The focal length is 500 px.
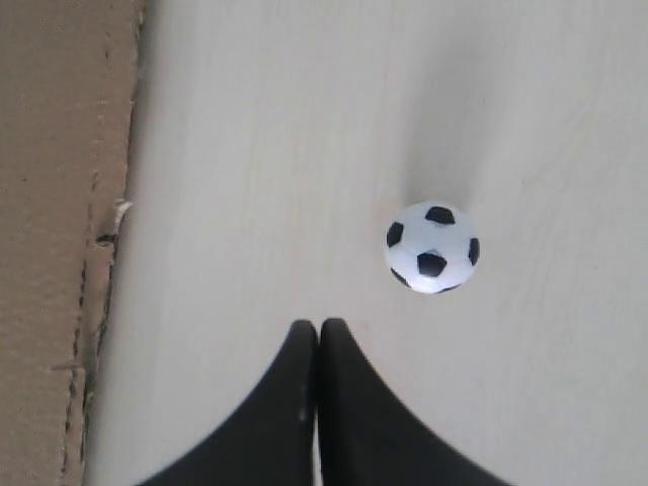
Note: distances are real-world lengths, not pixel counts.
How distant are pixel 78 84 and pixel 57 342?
0.371ft

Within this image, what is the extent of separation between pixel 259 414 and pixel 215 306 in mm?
151

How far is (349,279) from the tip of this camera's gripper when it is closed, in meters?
0.094

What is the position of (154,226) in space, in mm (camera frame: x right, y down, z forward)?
(-74, 2, 222)

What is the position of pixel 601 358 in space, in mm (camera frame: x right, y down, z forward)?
(113, 55, 204)

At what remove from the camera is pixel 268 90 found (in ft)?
0.685

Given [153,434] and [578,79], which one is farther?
[153,434]

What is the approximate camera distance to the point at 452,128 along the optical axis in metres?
0.201

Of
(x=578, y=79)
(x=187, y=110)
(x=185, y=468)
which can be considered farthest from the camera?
(x=187, y=110)

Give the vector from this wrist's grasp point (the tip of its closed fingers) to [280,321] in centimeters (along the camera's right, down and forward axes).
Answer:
(-1.8, 1.2, 9.9)

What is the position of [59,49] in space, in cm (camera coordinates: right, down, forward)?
(-11.0, -7.2, 21.0)

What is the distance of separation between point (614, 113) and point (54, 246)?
0.235 metres

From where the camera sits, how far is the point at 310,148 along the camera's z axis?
209 mm

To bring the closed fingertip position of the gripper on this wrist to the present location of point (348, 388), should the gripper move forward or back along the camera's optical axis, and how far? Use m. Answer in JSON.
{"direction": "back", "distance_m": 0.035}

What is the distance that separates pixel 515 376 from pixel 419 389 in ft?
0.131

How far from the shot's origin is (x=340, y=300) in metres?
0.215

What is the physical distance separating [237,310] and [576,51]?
6.79 inches

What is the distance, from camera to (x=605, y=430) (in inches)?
8.17

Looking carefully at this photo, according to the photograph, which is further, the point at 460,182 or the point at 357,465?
the point at 460,182

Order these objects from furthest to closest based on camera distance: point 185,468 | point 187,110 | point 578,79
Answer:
point 187,110
point 578,79
point 185,468

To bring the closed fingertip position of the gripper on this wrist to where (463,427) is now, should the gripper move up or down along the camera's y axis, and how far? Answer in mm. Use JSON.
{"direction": "down", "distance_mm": 56}

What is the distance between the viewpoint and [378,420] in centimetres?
7.5

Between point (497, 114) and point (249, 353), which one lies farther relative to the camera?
point (249, 353)

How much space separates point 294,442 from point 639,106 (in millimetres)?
189

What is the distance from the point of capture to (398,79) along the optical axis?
0.661 feet

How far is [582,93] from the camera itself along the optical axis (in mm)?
193

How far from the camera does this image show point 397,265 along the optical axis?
18.3 centimetres
